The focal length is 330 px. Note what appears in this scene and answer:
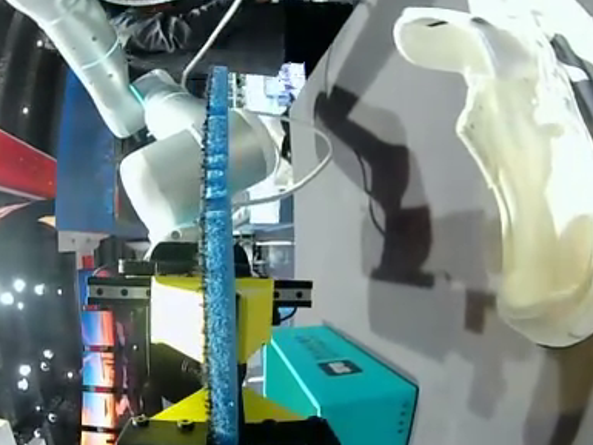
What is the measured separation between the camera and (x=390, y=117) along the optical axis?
17.92 inches

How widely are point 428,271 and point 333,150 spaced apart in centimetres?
37.1

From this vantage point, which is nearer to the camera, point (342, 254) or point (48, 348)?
point (342, 254)

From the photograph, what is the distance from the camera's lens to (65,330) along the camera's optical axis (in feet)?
16.14

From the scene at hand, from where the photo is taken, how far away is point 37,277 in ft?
14.29

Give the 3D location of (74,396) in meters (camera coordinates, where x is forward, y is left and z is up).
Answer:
(4.763, 4.423, -3.439)

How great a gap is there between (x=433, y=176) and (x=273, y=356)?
0.50 meters

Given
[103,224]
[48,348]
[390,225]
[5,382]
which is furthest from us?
[48,348]

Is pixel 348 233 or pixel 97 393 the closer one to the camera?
pixel 348 233

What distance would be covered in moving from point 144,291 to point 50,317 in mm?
6412

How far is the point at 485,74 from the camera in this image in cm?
16.3

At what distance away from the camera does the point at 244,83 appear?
94.57 inches

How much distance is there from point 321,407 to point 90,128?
2.51 metres

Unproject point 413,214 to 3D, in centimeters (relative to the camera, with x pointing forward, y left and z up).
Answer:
(41.0, -15.4, 1.4)

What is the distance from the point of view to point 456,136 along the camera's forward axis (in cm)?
32.2

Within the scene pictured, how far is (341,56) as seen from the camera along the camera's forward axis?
23.69 inches

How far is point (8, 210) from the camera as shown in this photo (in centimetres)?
369.6

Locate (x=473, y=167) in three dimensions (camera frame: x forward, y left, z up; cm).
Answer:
(30.0, -18.4, 6.2)

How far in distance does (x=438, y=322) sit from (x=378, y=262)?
0.541 ft

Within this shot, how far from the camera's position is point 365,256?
0.54 metres

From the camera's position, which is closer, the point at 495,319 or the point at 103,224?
the point at 495,319

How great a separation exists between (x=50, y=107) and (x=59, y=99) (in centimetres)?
25.7

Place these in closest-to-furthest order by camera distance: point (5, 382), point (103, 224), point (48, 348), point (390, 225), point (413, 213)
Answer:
point (413, 213), point (390, 225), point (103, 224), point (5, 382), point (48, 348)
